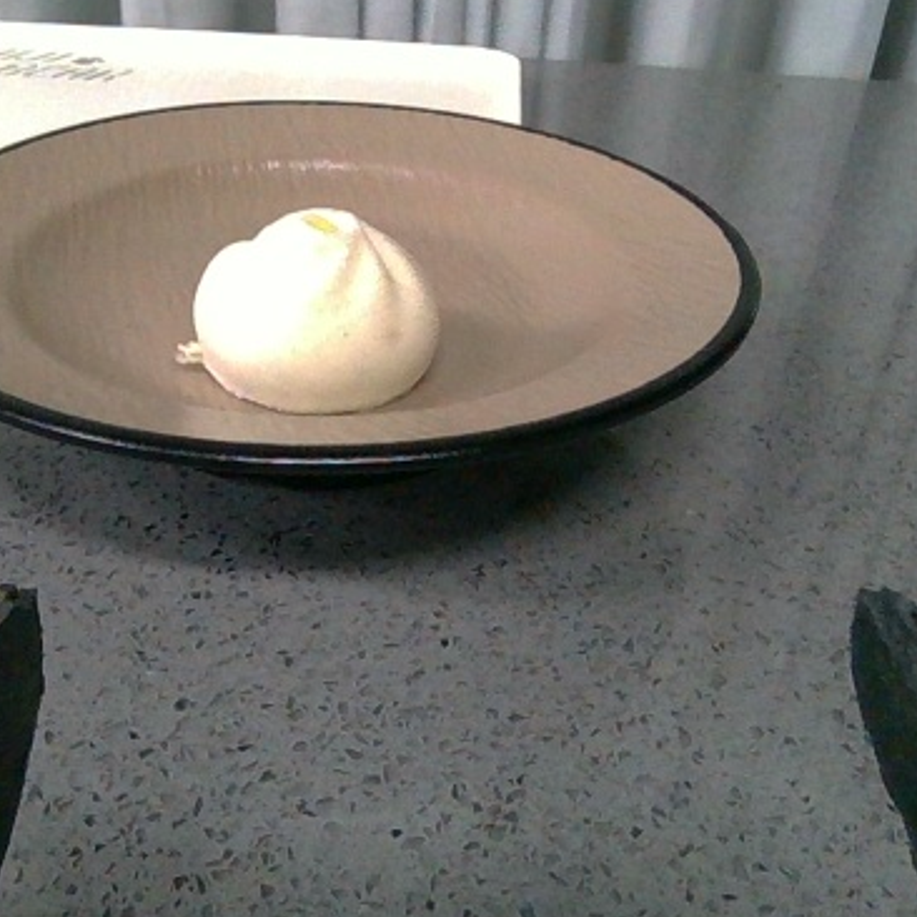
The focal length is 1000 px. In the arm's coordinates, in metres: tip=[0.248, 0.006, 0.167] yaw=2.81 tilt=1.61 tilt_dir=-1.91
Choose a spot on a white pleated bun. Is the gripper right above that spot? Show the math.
White pleated bun: pixel (314, 306)
Spot straight below the gripper: below the picture
Gap right in the picture ≈ -0.014 m
Gap up in the picture ≈ 0.119 m
Picture right, in the arm's axes = (cos(yaw), sin(yaw)) = (cos(2.81), sin(2.81)) = (-0.946, 0.326)
Picture up, in the arm's axes = (-sin(yaw), cos(yaw)) = (-0.326, -0.946)
Move = gap right * picture right + gap up * picture up = -0.014 * (-0.946, 0.326) + 0.119 * (-0.326, -0.946) = (-0.026, -0.117) m
Goal = tip + move = (0.248, 0.006) + (-0.026, -0.117) = (0.222, -0.111) m
Distance to move = sqrt((-0.026)^2 + (-0.117)^2) = 0.120 m
Lined up (within 0.02 m)? 0.120 >= 0.02, so no
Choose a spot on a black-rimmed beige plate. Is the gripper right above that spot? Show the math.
Black-rimmed beige plate: pixel (595, 259)
Spot straight below the gripper: below the picture
Gap right in the picture ≈ 0.061 m
Gap up in the picture ≈ 0.185 m
Picture right, in the arm's axes = (cos(yaw), sin(yaw)) = (cos(2.81), sin(2.81)) = (-0.946, 0.326)
Picture up, in the arm's axes = (-sin(yaw), cos(yaw)) = (-0.326, -0.946)
Move = gap right * picture right + gap up * picture up = 0.061 * (-0.946, 0.326) + 0.185 * (-0.326, -0.946) = (-0.118, -0.155) m
Goal = tip + move = (0.248, 0.006) + (-0.118, -0.155) = (0.130, -0.149) m
Distance to move = sqrt((-0.118)^2 + (-0.155)^2) = 0.195 m
Lined up (within 0.02 m)? 0.195 >= 0.02, so no
